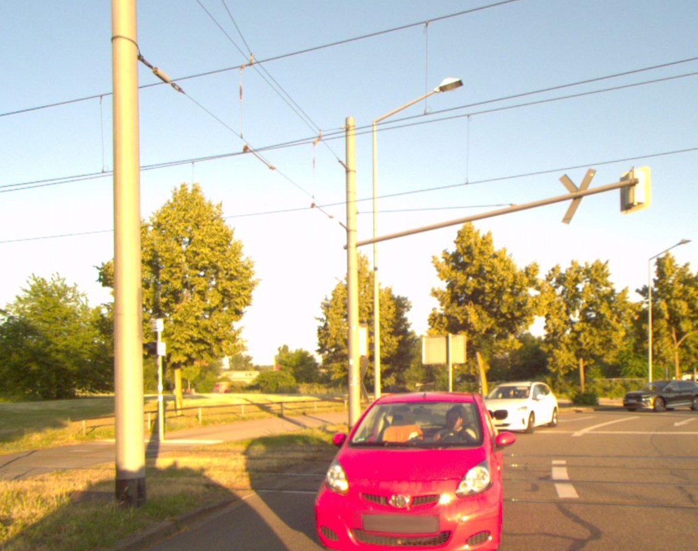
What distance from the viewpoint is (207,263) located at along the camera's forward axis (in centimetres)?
2214

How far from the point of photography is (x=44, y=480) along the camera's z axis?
10225mm

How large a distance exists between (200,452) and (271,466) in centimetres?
391

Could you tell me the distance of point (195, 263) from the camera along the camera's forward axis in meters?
22.5

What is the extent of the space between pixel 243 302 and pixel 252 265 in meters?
2.39

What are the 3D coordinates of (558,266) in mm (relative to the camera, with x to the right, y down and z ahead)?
(13437, -576, 34633)

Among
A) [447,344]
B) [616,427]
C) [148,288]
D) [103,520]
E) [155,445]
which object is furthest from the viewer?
[148,288]

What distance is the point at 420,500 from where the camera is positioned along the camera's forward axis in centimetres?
418

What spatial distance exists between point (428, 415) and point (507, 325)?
78.2 feet

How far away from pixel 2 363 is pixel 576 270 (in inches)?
1605

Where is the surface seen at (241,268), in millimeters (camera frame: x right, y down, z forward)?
(-4502, -166, 24535)

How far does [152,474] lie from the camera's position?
34.0ft

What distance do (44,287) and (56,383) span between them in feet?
24.8

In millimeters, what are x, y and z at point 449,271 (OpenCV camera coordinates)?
(4917, -166, 26477)

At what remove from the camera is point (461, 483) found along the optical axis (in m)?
4.33

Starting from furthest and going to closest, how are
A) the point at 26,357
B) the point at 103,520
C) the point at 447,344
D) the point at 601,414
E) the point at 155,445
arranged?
the point at 26,357 → the point at 601,414 → the point at 447,344 → the point at 155,445 → the point at 103,520

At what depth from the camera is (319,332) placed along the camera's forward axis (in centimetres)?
3437

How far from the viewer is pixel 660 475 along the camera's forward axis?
8510 mm

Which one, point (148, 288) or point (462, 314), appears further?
point (462, 314)

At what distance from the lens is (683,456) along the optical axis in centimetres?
1040

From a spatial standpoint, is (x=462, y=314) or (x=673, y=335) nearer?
(x=462, y=314)

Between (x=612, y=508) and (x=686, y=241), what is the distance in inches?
1261

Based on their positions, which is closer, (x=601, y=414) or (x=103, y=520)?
(x=103, y=520)
